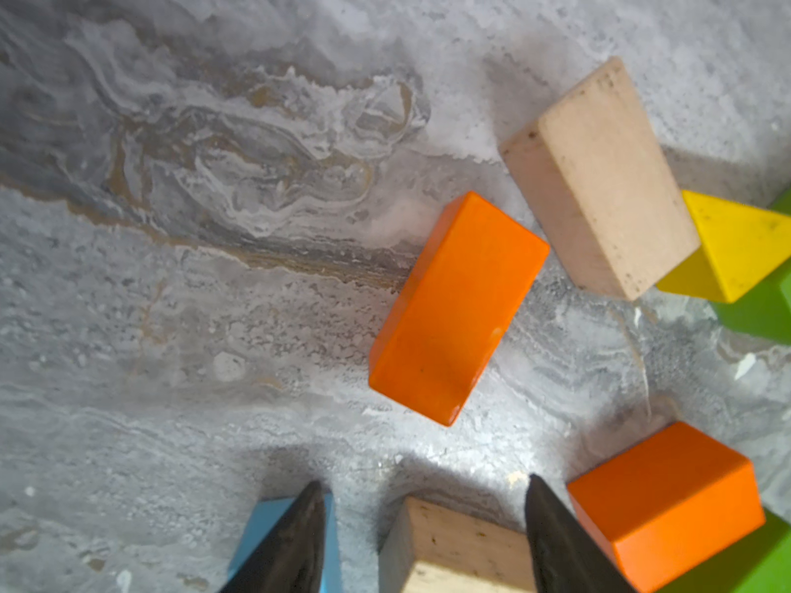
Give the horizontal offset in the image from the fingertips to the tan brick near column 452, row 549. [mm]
right 9 millimetres
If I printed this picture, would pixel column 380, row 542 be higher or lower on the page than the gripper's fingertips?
lower
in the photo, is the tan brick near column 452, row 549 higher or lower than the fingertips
lower
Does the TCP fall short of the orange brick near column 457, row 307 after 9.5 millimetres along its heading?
yep
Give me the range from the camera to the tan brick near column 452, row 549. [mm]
116 millimetres
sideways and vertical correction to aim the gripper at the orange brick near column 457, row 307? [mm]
right 9 millimetres and up 45 millimetres
